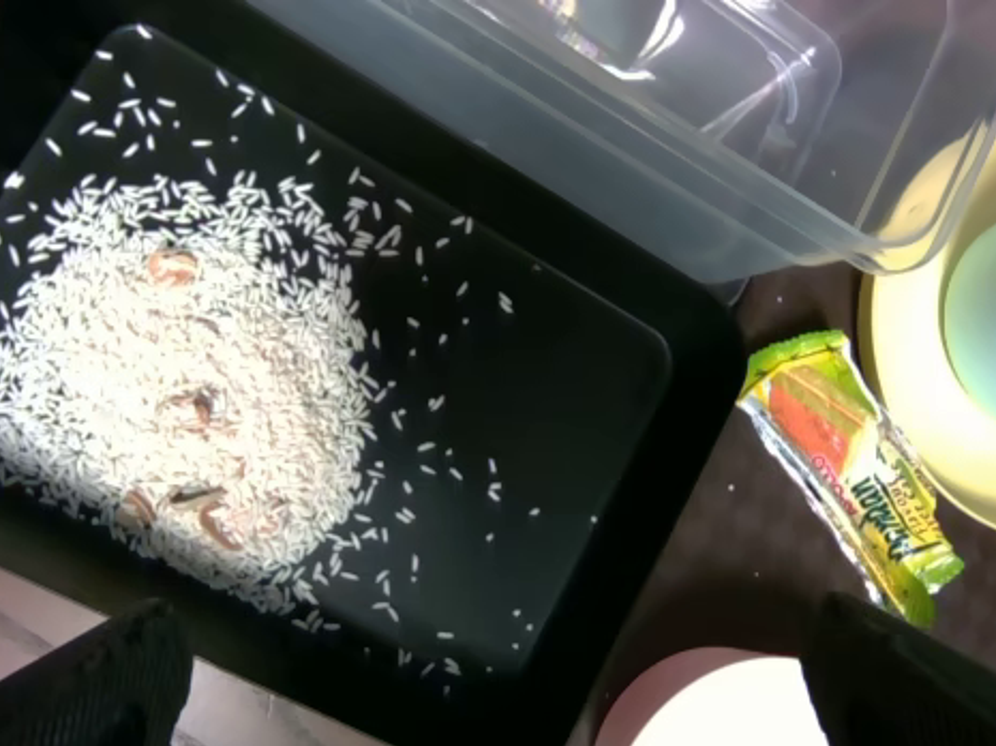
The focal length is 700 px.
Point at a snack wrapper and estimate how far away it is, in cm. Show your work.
Pixel: (830, 431)
Edges: (812, 507), (911, 448)
Span in pixels = √((911 − 812)² + (507 − 448)²) = 115 px
Physical span ≈ 5.1 cm
Distance = focal length × physical span ÷ span in pixels = 700 × 5.1 ÷ 115 = 31.0 cm
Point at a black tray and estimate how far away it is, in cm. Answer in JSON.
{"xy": [592, 382], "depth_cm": 28.1}
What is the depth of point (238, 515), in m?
0.251
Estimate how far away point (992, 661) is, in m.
0.315
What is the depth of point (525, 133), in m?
0.223
